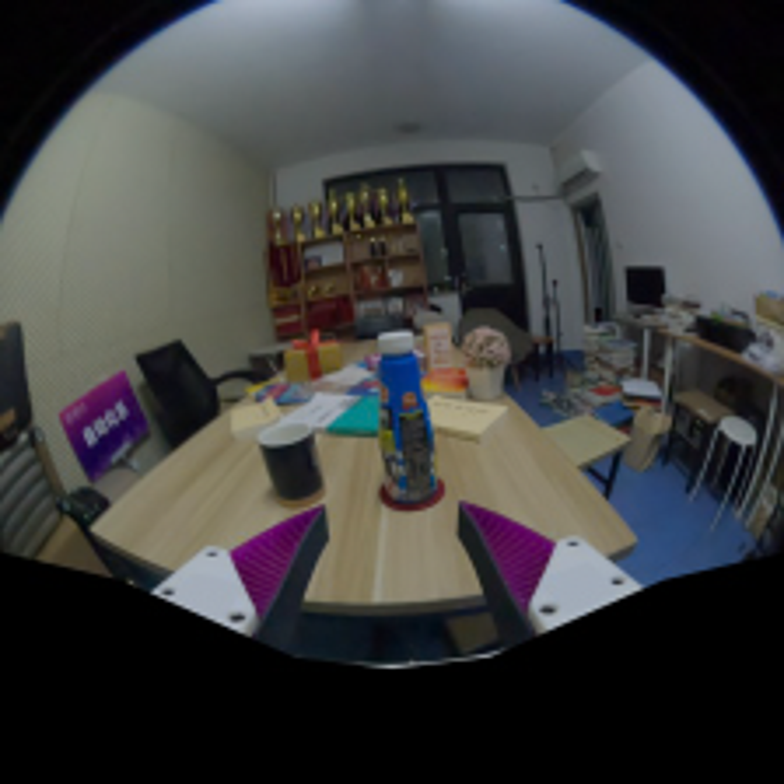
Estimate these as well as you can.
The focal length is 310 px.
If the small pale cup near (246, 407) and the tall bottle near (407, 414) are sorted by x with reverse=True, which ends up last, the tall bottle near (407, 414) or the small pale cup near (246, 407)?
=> The small pale cup
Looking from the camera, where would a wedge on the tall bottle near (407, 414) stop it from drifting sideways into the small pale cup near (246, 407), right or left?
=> Left
